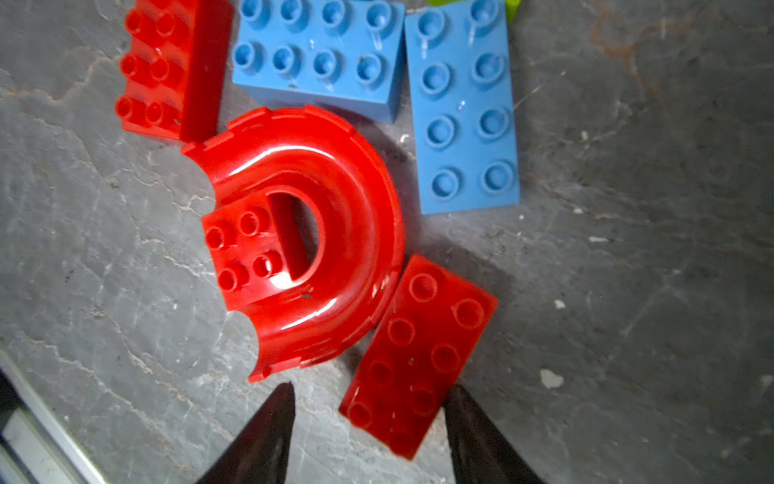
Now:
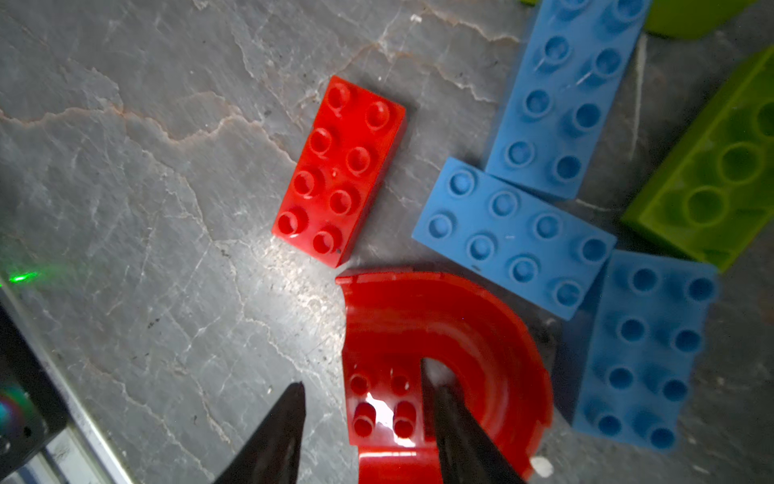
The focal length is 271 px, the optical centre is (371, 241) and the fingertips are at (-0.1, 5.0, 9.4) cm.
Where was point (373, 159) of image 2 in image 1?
[183, 23]
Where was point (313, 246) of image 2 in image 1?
[147, 119]
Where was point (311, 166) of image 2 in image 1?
[137, 51]
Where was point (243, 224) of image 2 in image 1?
[124, 152]
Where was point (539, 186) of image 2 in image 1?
out of view
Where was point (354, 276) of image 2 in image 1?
[199, 143]
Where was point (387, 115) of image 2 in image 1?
out of view
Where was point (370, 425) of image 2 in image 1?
[232, 275]
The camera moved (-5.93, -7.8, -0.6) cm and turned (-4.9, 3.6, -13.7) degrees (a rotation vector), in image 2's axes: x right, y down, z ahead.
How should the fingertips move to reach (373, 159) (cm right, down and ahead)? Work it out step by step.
In image 1: (183, 23)
Lens distortion: small
With the camera's turn undone = (183, 23) rotated by (4.9, -3.6, 13.7) degrees = (207, -76)
Parallax in y = -76 - 159 = -235 px
Pixels from centre = -76 - 241 = -317 px
Depth = (focal length × move down - pixels from centre × move ahead) / parallax = (271 × (-7.8) - (-317) × (-0.6)) / (-235) = (-2113.8 - 190.2) / (-235) = -2304 / (-235) = 9.8 cm
Right of the camera ≈ 0.1 cm
Down from the camera ≈ -2.8 cm
Offset = (right, down, depth) - fingertips = (0.1, -2.8, 9.8) - (-0.1, 5.0, 9.4) = (0.2, -7.8, 0.4) cm
Between the fingers? no
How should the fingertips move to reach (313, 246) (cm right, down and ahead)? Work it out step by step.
In image 1: (147, 119)
Lens distortion: small
With the camera's turn undone = (147, 119) rotated by (4.9, -3.6, 13.7) degrees = (146, 24)
Parallax in y = 24 - 246 = -222 px
Pixels from centre = 24 - 241 = -217 px
Depth = (focal length × move down - pixels from centre × move ahead) / parallax = (271 × (-7.8) - (-217) × (-0.6)) / (-222) = (-2113.8 - 130.2) / (-222) = -2244 / (-222) = 10.1 cm
Right of the camera = (x - centre x) × depth / focal length = (313 - 371) × 10.1 / 271 = -2.2 cm
Down from the camera = (y - centre y) × depth / focal length = (246 - 241) × 10.1 / 271 = 0.2 cm
Offset = (right, down, depth) - fingertips = (-2.2, 0.2, 10.1) - (-0.1, 5.0, 9.4) = (-2.1, -4.8, 0.7) cm
Between the fingers? no
